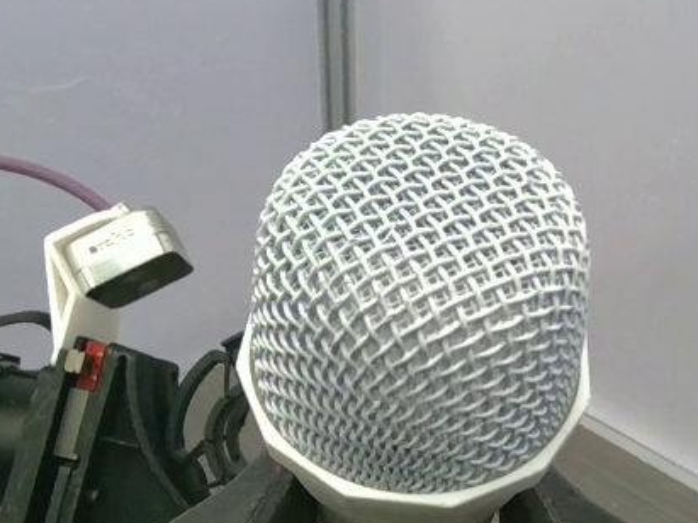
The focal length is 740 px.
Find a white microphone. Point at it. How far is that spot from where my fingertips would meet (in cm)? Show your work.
Where the fingertips would meet: at (409, 454), depth ≈ 14.9 cm
White microphone: at (415, 352), depth ≈ 8.4 cm
Forward = object depth − fingertip depth = 8.4 − 14.9 = -6.5 cm
Right of the fingertips ≈ 0.2 cm
Down from the fingertips ≈ -2.0 cm
Distance = √(forward² + right² + down²) = √((-6.5)² + 0.2² + (-2.0)²) = 6.8 cm
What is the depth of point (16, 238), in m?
0.682
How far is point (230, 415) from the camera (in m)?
0.313
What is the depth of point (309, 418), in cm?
9.4
